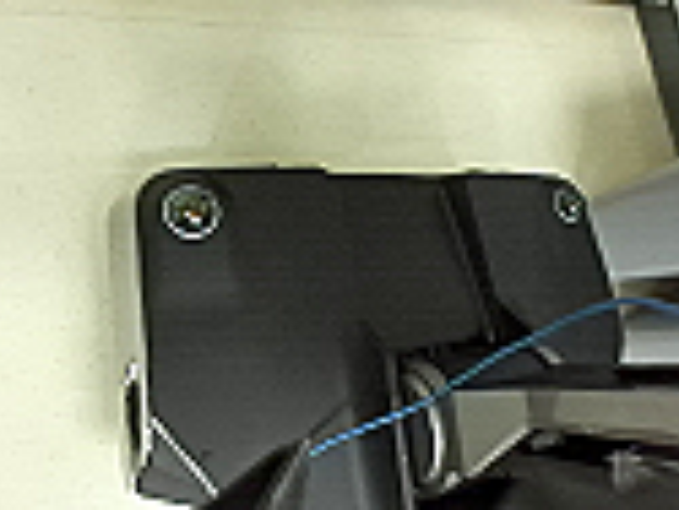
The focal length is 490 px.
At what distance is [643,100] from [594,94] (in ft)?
0.692

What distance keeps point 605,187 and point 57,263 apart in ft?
3.913

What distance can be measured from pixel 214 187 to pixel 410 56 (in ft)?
2.211

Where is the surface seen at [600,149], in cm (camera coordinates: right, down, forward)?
(67.4, -27.5, 122.2)

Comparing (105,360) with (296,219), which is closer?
(296,219)

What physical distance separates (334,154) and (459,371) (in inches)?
21.98

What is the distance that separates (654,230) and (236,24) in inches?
34.39

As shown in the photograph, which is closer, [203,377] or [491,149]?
[203,377]

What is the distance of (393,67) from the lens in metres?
1.014

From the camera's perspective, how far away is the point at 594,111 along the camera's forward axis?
4.070 ft

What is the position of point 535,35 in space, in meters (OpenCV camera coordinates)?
(0.491, -0.553, 1.199)

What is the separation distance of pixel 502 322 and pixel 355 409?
0.236 metres

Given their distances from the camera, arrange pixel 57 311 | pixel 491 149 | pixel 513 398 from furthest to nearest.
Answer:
pixel 491 149 > pixel 57 311 > pixel 513 398

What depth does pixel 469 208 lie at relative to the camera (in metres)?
0.662

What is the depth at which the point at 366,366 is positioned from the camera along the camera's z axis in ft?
1.695

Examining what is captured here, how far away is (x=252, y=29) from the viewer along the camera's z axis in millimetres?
909

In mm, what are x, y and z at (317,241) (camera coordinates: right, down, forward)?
(-23, -15, 555)

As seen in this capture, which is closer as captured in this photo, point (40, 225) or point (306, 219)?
point (306, 219)

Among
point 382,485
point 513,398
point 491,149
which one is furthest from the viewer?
point 491,149

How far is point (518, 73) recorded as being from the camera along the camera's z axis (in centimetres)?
115.4

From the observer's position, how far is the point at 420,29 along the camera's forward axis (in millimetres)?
1058

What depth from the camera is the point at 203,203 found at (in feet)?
1.689

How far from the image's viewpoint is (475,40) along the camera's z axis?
1.113 meters
